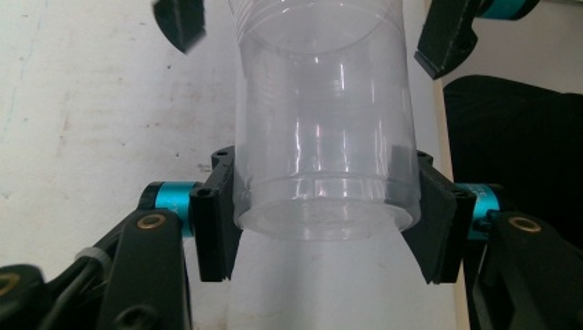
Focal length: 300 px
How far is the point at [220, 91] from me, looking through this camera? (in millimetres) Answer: Estimated at 215 mm.
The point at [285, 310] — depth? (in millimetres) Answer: Close to 174 mm.
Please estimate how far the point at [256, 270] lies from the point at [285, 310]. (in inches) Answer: About 1.1 in apart.
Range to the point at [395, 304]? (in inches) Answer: Maybe 7.0 in.
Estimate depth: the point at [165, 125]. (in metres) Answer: Approximately 0.204 m.
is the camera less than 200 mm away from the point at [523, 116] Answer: no
